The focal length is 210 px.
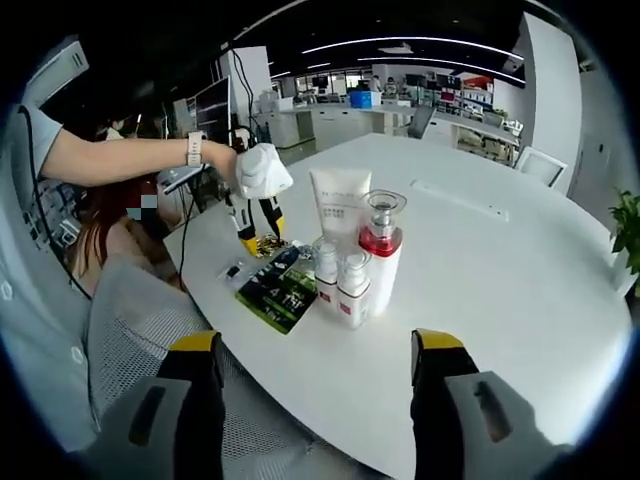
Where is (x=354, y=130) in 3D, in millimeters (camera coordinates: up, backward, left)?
(1457, -2526, -490)

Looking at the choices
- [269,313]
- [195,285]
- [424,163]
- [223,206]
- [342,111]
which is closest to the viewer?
[269,313]

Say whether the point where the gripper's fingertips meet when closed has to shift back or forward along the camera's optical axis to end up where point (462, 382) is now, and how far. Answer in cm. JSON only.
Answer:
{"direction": "back", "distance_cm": 7.5}

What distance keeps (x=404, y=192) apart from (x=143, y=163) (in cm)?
55.9

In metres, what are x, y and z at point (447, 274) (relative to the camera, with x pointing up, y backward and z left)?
(-0.057, -0.293, -0.210)

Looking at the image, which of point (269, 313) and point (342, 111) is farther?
point (342, 111)

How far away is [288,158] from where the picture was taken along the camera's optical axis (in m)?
3.04

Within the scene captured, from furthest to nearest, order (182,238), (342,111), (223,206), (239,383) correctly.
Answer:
(342,111), (223,206), (182,238), (239,383)

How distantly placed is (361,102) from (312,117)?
0.84m

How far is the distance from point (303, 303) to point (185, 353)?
0.731ft

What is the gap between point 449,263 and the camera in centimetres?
30.9

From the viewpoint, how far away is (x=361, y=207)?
19.3cm

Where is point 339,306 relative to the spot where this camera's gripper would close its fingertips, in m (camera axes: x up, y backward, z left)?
(-0.020, -0.101, -0.013)

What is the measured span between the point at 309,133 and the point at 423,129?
93.28 inches

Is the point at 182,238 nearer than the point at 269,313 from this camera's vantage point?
No

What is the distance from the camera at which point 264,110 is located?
10.723 feet

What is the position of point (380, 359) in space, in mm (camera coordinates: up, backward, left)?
(-142, -213, -74)

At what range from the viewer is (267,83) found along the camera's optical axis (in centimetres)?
337.8

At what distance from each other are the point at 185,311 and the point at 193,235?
24.6 centimetres

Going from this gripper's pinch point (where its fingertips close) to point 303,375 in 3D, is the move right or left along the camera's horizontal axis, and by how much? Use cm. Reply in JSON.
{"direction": "left", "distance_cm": 2.8}

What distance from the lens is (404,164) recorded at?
65.9 cm

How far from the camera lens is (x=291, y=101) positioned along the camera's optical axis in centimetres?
316.2

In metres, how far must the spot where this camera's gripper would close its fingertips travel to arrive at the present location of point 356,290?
0.07

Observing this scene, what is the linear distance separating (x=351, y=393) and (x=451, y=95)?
527.9cm

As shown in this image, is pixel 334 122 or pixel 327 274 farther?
pixel 334 122

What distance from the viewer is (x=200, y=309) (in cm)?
29.6

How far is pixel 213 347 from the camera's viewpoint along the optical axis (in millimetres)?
82
